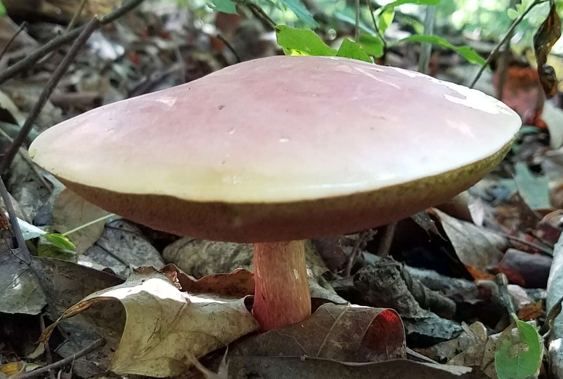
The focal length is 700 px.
How far from the camera would you say the mushroom stem located at 280,284 is?

roughly 19.8 cm

Which would the camera see as farther away: the dry brown leaf located at 166,324 or the green leaf located at 447,44?

the green leaf

From end to end, how long is the bolete mushroom located at 283,157?

roughly 10.3 cm

